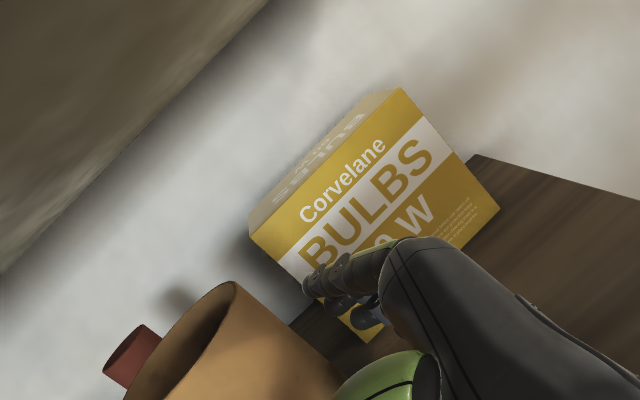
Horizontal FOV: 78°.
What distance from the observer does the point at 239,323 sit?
16.6 centimetres

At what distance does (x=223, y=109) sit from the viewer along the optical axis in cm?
32.1

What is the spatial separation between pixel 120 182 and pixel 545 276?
0.309m

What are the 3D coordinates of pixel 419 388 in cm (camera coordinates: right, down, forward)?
(2.2, 4.2, 8.9)

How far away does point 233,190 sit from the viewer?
338 millimetres

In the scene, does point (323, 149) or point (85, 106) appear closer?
point (85, 106)

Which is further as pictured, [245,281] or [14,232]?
[245,281]

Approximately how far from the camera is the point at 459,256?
122 mm

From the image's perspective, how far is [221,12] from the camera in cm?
22.1

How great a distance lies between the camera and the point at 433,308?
101mm

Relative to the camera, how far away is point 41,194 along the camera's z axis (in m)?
0.226

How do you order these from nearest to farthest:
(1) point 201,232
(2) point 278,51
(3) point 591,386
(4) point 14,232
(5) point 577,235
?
(3) point 591,386
(5) point 577,235
(4) point 14,232
(2) point 278,51
(1) point 201,232

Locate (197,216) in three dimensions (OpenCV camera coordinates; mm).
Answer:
(-105, 14, 340)

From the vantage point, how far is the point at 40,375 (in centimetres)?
36.0

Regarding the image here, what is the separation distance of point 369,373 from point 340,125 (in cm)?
21.5

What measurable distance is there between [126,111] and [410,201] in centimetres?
18.0

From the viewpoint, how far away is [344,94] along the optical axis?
1.080ft

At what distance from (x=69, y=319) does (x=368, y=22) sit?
36.0cm

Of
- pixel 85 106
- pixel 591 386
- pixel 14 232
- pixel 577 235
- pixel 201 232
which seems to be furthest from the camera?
pixel 201 232

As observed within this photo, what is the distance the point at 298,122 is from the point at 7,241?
0.217 metres

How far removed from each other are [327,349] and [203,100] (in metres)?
0.217

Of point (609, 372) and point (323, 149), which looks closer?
point (609, 372)

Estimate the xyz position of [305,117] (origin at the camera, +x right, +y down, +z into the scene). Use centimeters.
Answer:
(-1.2, -6.9, 33.0)
